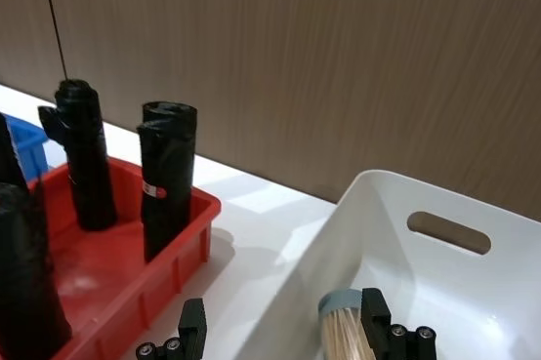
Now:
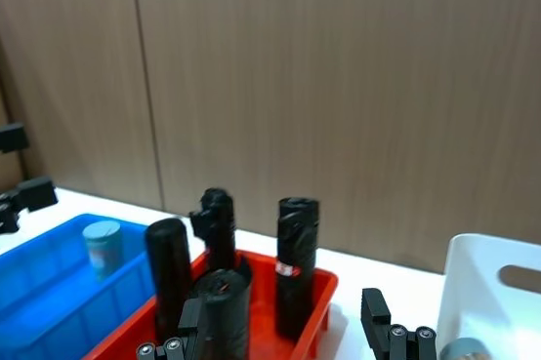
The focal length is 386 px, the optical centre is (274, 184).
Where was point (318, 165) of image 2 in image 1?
[236, 70]
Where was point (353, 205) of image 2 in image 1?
[272, 123]
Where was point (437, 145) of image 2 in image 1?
[372, 60]
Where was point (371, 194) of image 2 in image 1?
[293, 113]
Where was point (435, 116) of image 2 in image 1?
[373, 20]
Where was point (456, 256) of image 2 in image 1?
[363, 194]
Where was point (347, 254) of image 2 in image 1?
[264, 178]
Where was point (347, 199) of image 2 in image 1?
[266, 115]
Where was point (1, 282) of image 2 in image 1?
out of view
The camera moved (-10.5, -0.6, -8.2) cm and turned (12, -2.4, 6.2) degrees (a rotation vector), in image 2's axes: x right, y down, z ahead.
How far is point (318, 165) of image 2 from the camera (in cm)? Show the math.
In image 1: (236, 70)
Lens distortion: small
Without the rotation = (236, 70) rotated by (-12, 2.4, -6.2) degrees = (246, 158)
Disparity in x = 246 - 318 = -72 px
Pixels from centre = 246 - 274 = -28 px
Depth = (focal length * move right - pixels from centre * move ahead) / disparity = (386 * (-10.5) - (-28) * (-8.2)) / (-72) = (-4053 - 229.6) / (-72) = -4282.6 / (-72) = 59.5 cm
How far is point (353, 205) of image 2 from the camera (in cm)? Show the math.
In image 1: (272, 123)
Lens distortion: small
Without the rotation = (272, 123) rotated by (-12, 2.4, -6.2) degrees = (286, 204)
Disparity in x = 286 - 353 = -67 px
Pixels from centre = 286 - 274 = 12 px
Depth = (focal length * move right - pixels from centre * move ahead) / disparity = (386 * (-10.5) - 12 * (-8.2)) / (-67) = (-4053 - (-98.4)) / (-67) = -3954.6 / (-67) = 59.0 cm
